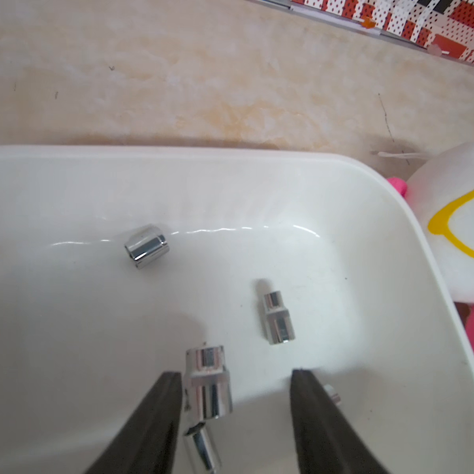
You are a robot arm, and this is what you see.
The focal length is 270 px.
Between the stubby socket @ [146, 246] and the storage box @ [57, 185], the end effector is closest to the stubby socket.
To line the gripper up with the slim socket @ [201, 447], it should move 2 cm to the left and 7 cm down.
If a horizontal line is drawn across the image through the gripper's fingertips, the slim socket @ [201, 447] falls below it.
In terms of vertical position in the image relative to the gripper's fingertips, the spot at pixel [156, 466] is further down.
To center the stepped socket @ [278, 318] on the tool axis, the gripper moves 3 cm to the right and 3 cm down.
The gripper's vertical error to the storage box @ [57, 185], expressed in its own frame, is 5 cm up.
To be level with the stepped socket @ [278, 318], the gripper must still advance 6 cm.
